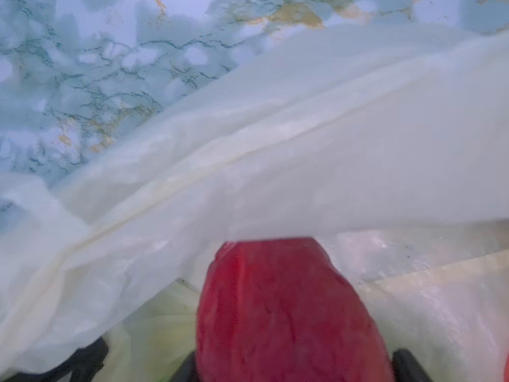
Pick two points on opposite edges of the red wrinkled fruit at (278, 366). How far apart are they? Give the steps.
Physical size ≈ 4.5 cm
Opposite edges: (198, 372), (389, 360)
Size in the image = √((389 - 198)² + (372 - 360)²) = 191 px
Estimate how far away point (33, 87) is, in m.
0.260
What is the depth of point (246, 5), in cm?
21.9
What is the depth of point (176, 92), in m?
0.227
